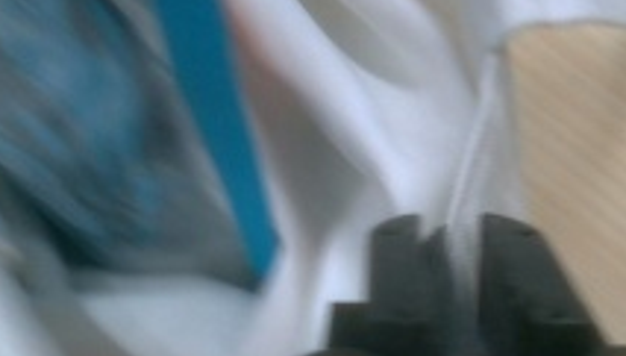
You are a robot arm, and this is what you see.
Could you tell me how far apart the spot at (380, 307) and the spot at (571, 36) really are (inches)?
8.8
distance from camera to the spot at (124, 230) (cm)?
18.7
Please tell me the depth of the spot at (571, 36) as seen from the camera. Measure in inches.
10.3
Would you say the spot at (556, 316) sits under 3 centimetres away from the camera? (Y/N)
N.
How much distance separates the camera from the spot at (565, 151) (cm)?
23.5
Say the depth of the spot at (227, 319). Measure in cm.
19.1
